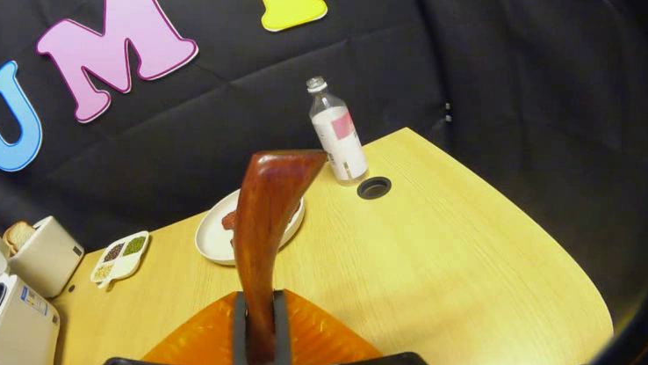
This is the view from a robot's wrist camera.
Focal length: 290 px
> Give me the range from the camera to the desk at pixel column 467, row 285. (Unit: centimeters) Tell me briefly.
The depth is 23.9 cm.
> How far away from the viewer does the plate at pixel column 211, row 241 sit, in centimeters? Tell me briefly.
Close to 44.0 cm.
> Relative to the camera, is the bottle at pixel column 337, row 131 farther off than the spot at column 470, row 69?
No.
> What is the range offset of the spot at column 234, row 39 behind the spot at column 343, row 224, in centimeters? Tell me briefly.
12.3 cm farther.
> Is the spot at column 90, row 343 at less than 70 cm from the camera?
Yes.
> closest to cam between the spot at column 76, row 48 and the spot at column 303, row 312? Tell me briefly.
Looks like the spot at column 303, row 312.
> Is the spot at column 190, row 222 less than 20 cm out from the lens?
No.
